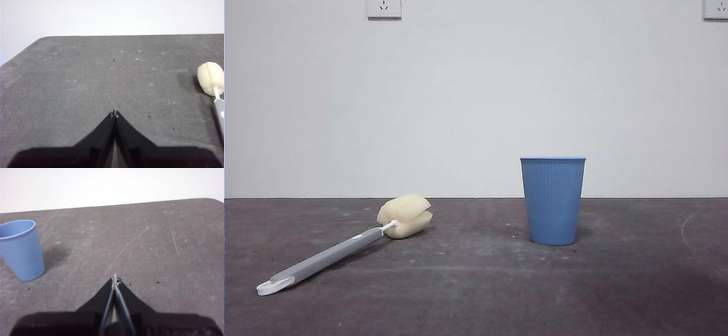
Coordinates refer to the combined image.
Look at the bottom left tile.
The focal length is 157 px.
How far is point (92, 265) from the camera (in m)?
0.350
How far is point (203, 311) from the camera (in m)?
0.238
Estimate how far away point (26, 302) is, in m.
0.277
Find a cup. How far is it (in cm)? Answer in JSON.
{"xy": [20, 250], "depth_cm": 28.1}
